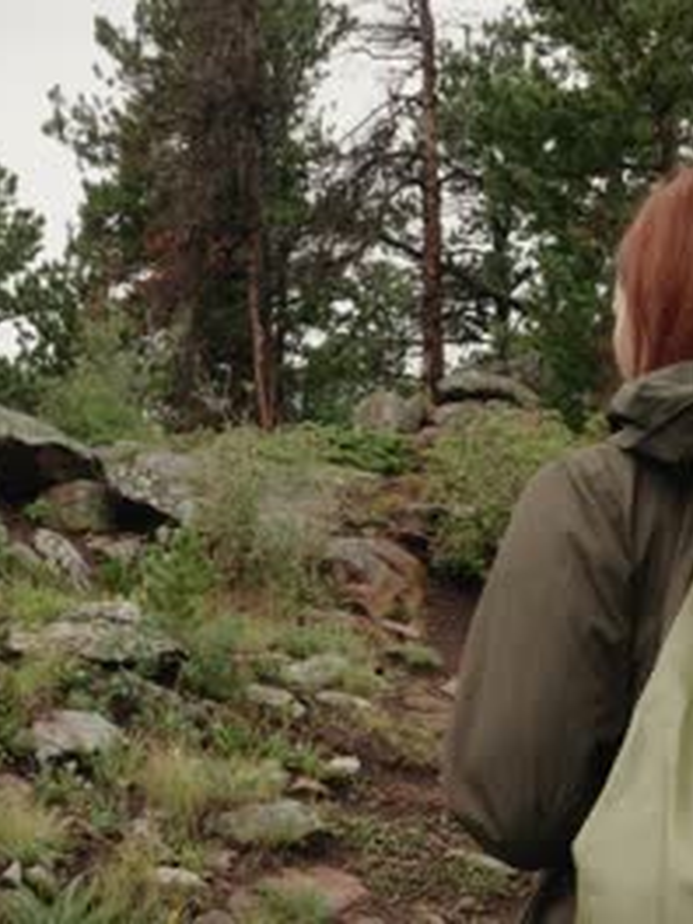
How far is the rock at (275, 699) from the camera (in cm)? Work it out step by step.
Edges: (247, 685), (305, 714)
True size ≈ 40.6 cm
Apparent size = √((305 - 247)² + (714 - 685)²) = 65 px
Focal length ≈ 1240 px
Depth = focal length · true size / apparent size = 1240 · 40.6 / 65 = 774.5 cm
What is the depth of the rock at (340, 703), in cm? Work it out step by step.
Edges: (314, 695), (374, 709)
True size ≈ 40.9 cm
Apparent size = √((374 - 314)² + (709 - 695)²) = 62 px
Depth = focal length · true size / apparent size = 1240 · 40.9 / 62 = 818.0 cm
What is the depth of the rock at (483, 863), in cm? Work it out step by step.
Edges: (449, 852), (516, 873)
True size ≈ 36.2 cm
Apparent size = √((516 - 449)² + (873 - 852)²) = 70 px
Depth = focal length · true size / apparent size = 1240 · 36.2 / 70 = 641.3 cm
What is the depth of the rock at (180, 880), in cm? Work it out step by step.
Edges: (153, 874), (207, 884)
True size ≈ 23.9 cm
Apparent size = √((207 - 153)² + (884 - 874)²) = 55 px
Depth = focal length · true size / apparent size = 1240 · 23.9 / 55 = 538.8 cm
